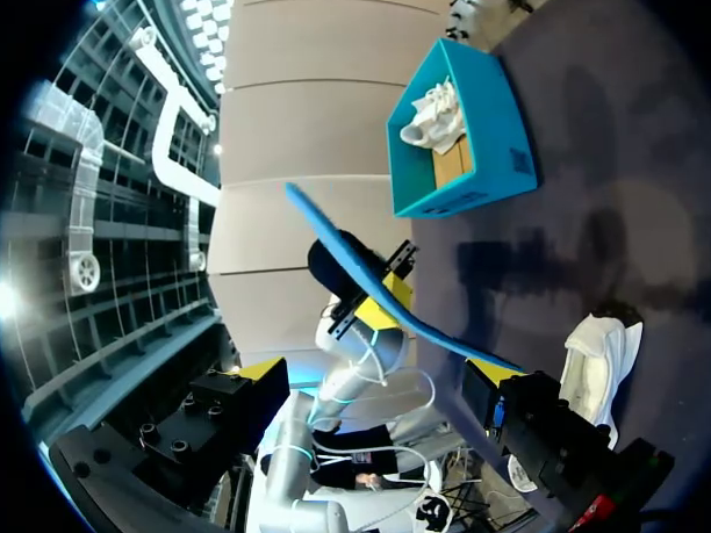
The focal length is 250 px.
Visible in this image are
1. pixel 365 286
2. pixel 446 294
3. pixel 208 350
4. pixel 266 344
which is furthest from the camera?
pixel 208 350

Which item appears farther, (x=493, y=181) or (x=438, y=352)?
(x=438, y=352)

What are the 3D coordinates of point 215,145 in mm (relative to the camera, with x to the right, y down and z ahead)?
(-3439, -2906, 4688)

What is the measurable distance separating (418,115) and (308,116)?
143.8 centimetres

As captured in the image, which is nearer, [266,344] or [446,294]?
[446,294]

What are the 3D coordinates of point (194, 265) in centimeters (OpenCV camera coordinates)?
(-389.7, -5.4, 498.5)

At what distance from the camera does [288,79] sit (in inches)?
54.87

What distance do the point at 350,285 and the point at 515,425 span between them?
235 millimetres

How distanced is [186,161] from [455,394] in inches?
244.97

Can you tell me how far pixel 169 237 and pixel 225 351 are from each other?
3333 mm

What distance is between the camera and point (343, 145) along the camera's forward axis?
1.718m

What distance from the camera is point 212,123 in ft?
14.153

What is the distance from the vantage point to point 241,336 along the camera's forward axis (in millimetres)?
1745

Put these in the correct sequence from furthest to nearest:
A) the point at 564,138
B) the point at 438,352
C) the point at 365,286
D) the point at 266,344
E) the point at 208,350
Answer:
the point at 208,350 > the point at 266,344 > the point at 438,352 > the point at 564,138 > the point at 365,286

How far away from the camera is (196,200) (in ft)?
15.388

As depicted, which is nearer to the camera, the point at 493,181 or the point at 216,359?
the point at 493,181

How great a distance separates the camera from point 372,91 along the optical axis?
153.9 centimetres

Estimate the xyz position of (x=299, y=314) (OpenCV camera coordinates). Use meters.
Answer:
(-0.411, 0.341, 1.716)

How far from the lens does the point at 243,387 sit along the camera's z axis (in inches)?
2.79

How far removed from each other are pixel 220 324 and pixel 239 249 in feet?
18.009

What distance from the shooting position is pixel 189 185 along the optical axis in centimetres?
395.6

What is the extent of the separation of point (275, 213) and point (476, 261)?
1.461 metres

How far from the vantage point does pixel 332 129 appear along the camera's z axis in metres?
1.645
